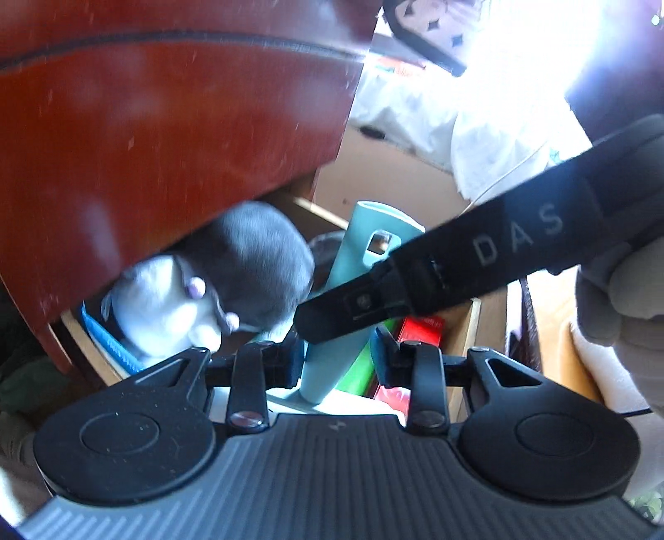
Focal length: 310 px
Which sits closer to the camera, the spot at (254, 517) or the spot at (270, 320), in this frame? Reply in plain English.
That's the spot at (254, 517).
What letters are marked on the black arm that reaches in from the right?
DAS
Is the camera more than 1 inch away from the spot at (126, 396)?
yep
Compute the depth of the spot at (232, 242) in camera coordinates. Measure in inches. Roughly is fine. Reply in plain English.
Roughly 11 inches.
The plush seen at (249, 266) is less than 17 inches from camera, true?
yep
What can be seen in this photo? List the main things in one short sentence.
A black gripper, a black arm, a pale teal object with a slot, a grey and white plush toy, red and green items, and an open drawer in reddish-brown furniture are in view.
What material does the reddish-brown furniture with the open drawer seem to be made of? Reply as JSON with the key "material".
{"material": "wood"}
